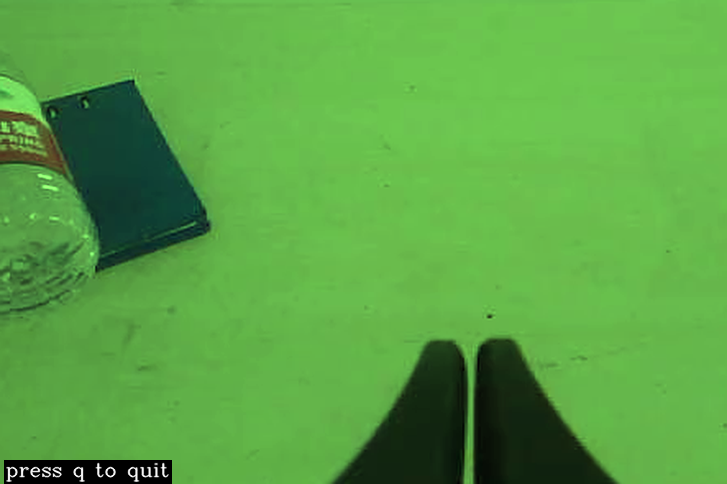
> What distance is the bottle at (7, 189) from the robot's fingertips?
roughly 29.3 centimeters
